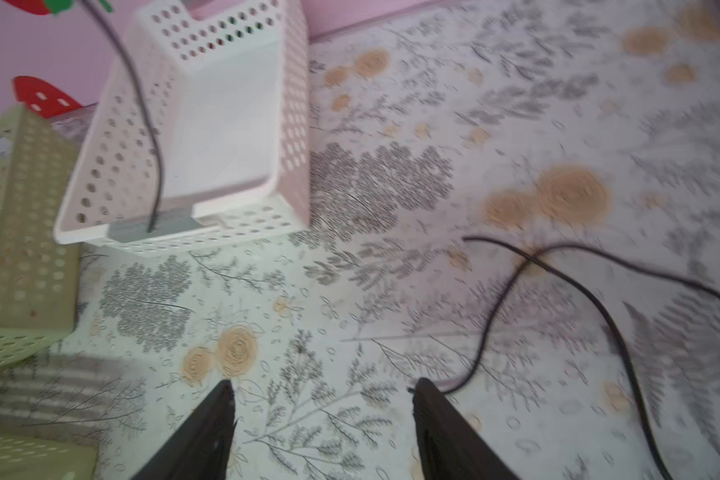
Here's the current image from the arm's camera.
1. For alignment with the pale yellow-green perforated plastic basket at <65, 461>, would you move the gripper left or right?
Left.
2. For alignment with the shallow green basket at <5, 273>, would you move the gripper left or right?
Left.
3. For alignment with the white basket at <223, 67>, would you move the gripper left or right?
Left.
4. would 500 mm of forward travel leave the gripper short of the white basket at <223, 67>
No.
